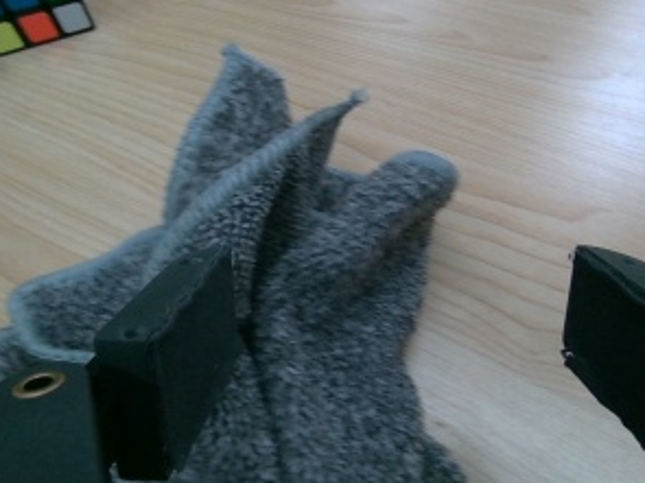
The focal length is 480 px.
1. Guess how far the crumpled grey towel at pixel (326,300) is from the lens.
14.0 cm
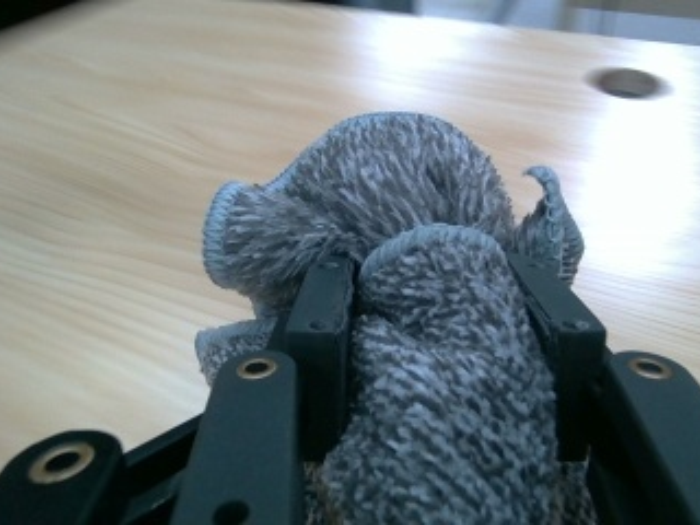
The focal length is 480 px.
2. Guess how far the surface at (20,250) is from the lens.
25.7 cm
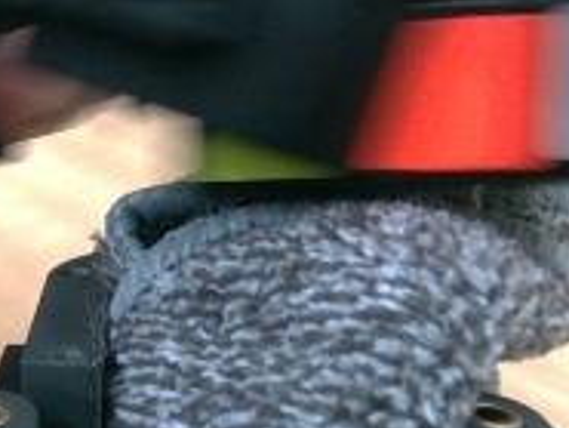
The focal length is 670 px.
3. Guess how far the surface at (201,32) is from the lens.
5.1 cm
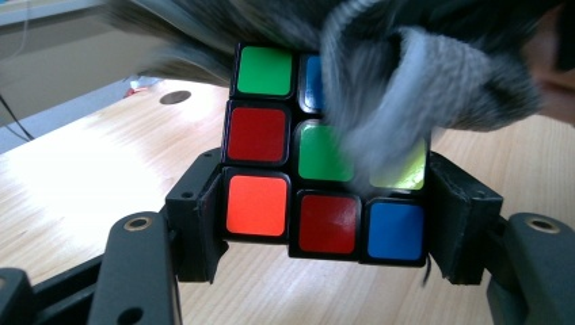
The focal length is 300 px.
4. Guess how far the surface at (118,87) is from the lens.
193.2 cm
